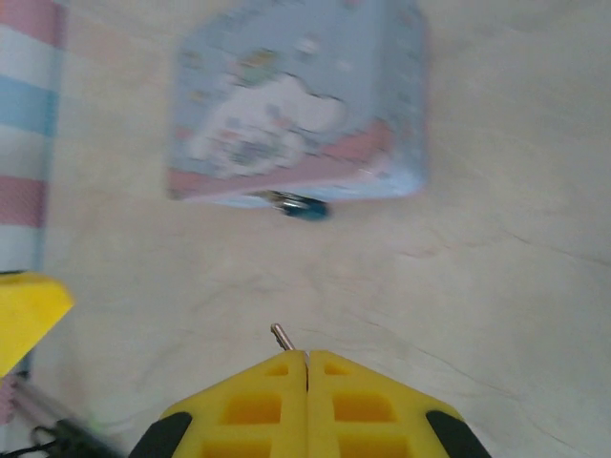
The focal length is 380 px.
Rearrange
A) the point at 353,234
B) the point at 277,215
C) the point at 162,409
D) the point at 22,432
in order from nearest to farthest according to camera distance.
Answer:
the point at 353,234 < the point at 277,215 < the point at 162,409 < the point at 22,432

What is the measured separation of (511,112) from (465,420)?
177 millimetres

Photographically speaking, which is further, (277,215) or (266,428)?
(277,215)

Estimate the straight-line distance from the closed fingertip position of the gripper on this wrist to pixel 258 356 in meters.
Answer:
0.23

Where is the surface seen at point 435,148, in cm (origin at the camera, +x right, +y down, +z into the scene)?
(8.5, -5.2, 23.5)

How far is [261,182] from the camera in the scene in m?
0.22

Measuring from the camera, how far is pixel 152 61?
45.9 cm

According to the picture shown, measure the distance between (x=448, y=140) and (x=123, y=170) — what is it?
1.327ft

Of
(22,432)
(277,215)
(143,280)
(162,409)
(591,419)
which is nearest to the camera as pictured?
(591,419)

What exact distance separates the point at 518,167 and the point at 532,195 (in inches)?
0.67

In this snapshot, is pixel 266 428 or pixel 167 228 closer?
pixel 266 428

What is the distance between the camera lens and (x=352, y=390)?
71mm

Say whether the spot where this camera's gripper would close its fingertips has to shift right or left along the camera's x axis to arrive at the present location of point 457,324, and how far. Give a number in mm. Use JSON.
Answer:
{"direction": "right", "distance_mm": 90}

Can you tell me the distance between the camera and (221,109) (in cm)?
24.9

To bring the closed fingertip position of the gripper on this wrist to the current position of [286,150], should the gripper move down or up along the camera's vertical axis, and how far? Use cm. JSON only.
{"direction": "up", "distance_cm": 8.0}

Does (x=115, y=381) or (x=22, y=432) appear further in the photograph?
(x=22, y=432)

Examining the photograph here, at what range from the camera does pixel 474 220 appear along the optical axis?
0.713 ft

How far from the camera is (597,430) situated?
0.579 feet

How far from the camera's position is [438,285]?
227 mm

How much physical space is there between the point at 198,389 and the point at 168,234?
0.532 feet

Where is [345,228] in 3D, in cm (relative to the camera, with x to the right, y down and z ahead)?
(3.2, -0.1, 27.1)

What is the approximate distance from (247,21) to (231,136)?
75 millimetres

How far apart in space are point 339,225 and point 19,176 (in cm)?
67.2

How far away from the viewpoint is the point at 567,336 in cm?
18.6

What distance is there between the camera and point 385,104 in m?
0.18

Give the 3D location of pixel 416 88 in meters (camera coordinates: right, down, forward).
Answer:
(0.069, -0.085, 0.223)

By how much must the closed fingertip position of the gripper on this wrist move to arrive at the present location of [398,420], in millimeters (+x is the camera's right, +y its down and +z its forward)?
(15, -3, -30)
